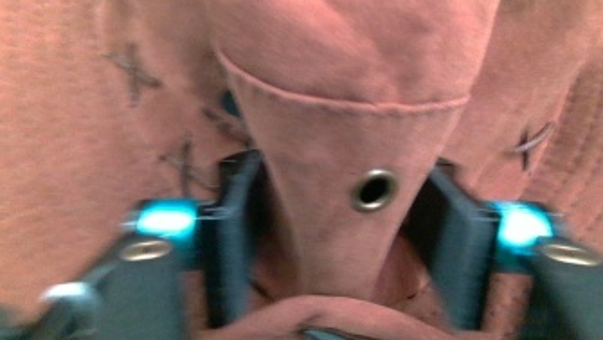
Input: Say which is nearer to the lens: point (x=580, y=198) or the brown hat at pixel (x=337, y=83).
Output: the brown hat at pixel (x=337, y=83)
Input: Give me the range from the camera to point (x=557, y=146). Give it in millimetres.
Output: That's 152mm.
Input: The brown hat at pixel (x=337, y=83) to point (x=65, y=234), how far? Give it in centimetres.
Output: Around 11.1cm, point to point.
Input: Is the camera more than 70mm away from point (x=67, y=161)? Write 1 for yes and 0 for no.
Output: 1
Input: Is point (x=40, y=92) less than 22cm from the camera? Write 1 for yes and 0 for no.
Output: 1
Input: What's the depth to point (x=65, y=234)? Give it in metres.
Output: Its depth is about 0.126m.
